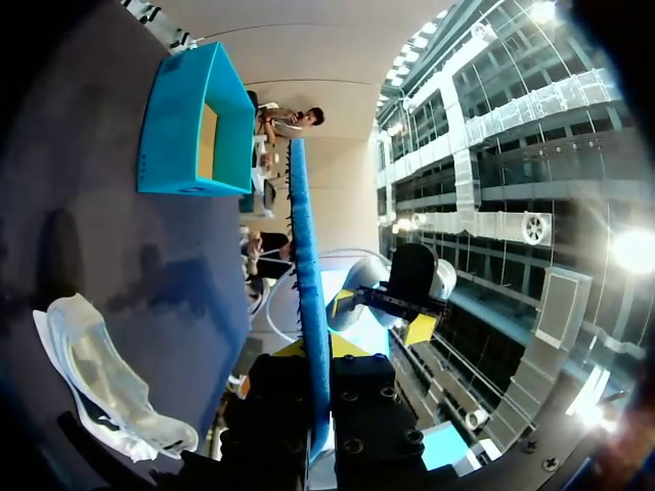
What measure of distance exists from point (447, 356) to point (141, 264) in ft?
19.489

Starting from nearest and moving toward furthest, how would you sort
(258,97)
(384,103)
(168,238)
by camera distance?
(168,238), (258,97), (384,103)

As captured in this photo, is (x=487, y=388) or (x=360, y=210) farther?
(x=487, y=388)

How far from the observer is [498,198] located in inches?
119.43

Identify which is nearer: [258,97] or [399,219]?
[258,97]

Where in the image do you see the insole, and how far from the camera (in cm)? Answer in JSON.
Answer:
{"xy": [308, 308], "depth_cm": 7.2}

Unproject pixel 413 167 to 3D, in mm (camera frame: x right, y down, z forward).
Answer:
(2257, -2140, 4919)

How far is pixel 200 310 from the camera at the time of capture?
0.529 metres

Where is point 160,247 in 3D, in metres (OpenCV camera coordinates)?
(-0.348, -0.008, 0.359)

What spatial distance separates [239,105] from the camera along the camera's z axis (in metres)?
0.530

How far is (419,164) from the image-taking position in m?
4.695

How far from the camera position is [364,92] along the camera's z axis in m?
1.870

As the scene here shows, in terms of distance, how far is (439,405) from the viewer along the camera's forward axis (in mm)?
3884

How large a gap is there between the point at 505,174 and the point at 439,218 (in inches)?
75.01

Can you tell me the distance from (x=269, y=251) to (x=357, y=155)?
1603mm

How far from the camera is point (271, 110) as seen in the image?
1.858 meters

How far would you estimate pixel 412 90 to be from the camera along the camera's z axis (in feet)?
13.708

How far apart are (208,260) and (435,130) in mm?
5573
